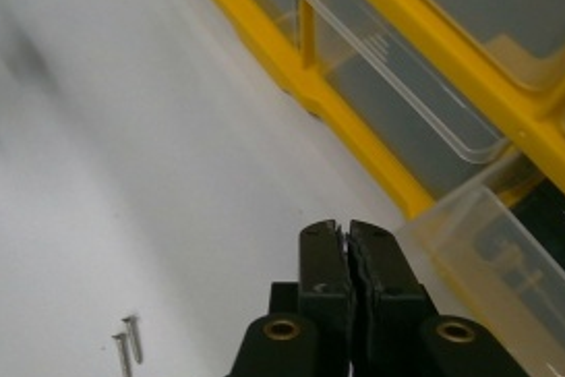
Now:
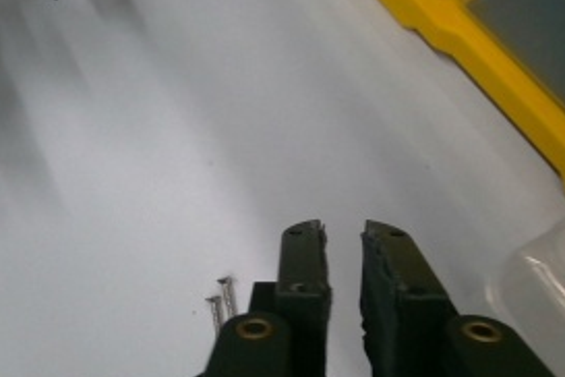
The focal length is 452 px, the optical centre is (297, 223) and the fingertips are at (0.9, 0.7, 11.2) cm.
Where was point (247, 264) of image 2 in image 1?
[149, 303]
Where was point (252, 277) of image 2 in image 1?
[154, 314]
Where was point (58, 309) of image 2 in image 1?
out of view
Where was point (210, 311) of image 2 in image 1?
[116, 347]
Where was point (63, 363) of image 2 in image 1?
out of view
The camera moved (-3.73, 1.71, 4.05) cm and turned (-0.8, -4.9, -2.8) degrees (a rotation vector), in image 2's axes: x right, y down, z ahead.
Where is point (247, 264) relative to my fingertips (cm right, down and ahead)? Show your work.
Match in image 1: (149, 303)
Lens distortion: small
Corrected for the turn = (149, 303) rotated by (0.8, 4.9, 2.8) degrees = (188, 288)
Parallax in x = 188 - 247 = -59 px
Pixels from centre = 188 - 297 = -109 px
Depth = (focal length × move right - pixels from centre × move ahead) / parallax = (452 × (-3.73) - (-109) × 4.05) / (-59) = (-1685.96 - (-441.45)) / (-59) = -1244.51 / (-59) = 21.1 cm
Right of the camera = (x - centre x) × depth / focal length = (247 - 297) × 21.1 / 452 = -2.3 cm
Down from the camera = (y - centre y) × depth / focal length = (264 - 223) × 21.1 / 452 = 1.9 cm
Offset = (right, down, depth) - fingertips = (-2.3, 1.9, 21.1) - (0.9, 0.7, 11.2) = (-3.2, 1.2, 9.9) cm
Would closing now pinch that exact spot? no
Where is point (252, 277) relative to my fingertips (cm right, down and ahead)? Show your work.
Match in image 1: (154, 314)
Lens distortion: small
Corrected for the turn = (154, 314) rotated by (0.8, 4.9, 2.8) degrees = (192, 299)
Parallax in x = 192 - 252 = -60 px
Pixels from centre = 192 - 297 = -105 px
Depth = (focal length × move right - pixels from centre × move ahead) / parallax = (452 × (-3.73) - (-105) × 4.05) / (-60) = (-1685.96 - (-425.25)) / (-60) = -1260.71 / (-60) = 21.0 cm
Right of the camera = (x - centre x) × depth / focal length = (252 - 297) × 21.0 / 452 = -2.1 cm
Down from the camera = (y - centre y) × depth / focal length = (277 - 223) × 21.0 / 452 = 2.5 cm
Offset = (right, down, depth) - fingertips = (-2.1, 2.5, 21.0) - (0.9, 0.7, 11.2) = (-3.0, 1.8, 9.8) cm
Would closing now pinch that exact spot? no
